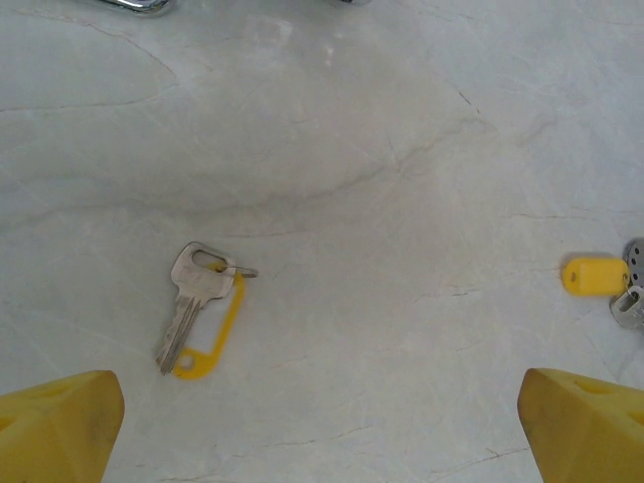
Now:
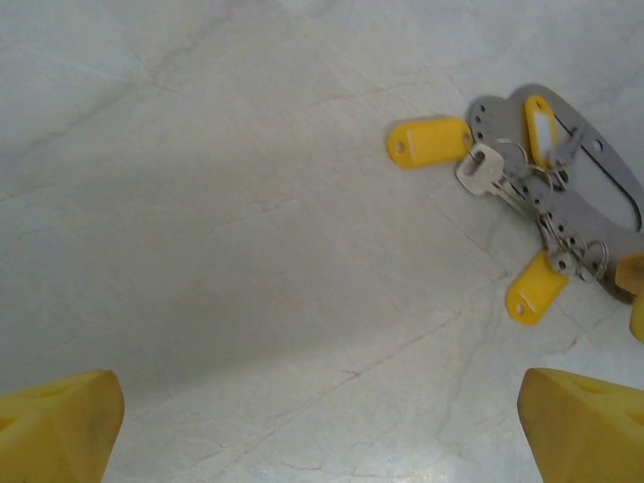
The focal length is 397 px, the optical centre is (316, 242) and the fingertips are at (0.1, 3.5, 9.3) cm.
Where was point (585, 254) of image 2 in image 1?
out of view
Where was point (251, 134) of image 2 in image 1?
[457, 228]
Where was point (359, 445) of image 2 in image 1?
out of view
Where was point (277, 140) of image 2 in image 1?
[475, 238]
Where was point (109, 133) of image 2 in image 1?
[361, 201]
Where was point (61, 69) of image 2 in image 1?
[339, 143]
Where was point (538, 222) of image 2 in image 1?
out of view
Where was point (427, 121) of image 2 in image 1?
[597, 258]
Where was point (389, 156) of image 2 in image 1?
[561, 280]
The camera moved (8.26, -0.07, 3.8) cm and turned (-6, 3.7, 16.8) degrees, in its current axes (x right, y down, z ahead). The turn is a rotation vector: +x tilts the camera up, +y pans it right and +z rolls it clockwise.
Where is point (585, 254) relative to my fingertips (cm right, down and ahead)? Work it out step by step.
In image 1: out of view, so can't triangulate
Depth ~ 22.3 cm
Right of the camera ~ 15.4 cm
Down from the camera ~ 0.7 cm
From the fingertips = (right, down, depth) - fingertips = (15.4, 0.7, 22.3) - (0.1, 3.5, 9.3) = (15.3, -2.8, 13.0) cm
Between the fingers? no
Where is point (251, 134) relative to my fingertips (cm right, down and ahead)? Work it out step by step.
In image 1: (457, 228)
Lens distortion: small
Corrected for the turn = (457, 228) rotated by (6, -3.7, -16.8) degrees = (415, 151)
Disparity in x = 415 - 251 = 164 px
Pixels from centre = 415 - 316 = 99 px
Depth = (focal length * move right - pixels from centre * move ahead) / disparity = (397 * 8.26 - 99 * 3.8) / 164 = (3279.22 - 376.2) / 164 = 2903.02 / 164 = 17.7 cm
Right of the camera = (x - centre x) * depth / focal length = (251 - 316) * 17.7 / 397 = -2.9 cm
Down from the camera = (y - centre y) * depth / focal length = (134 - 242) * 17.7 / 397 = -4.8 cm
From the fingertips = (right, down, depth) - fingertips = (-2.9, -4.8, 17.7) - (0.1, 3.5, 9.3) = (-3.0, -8.3, 8.4) cm
Between the fingers? no
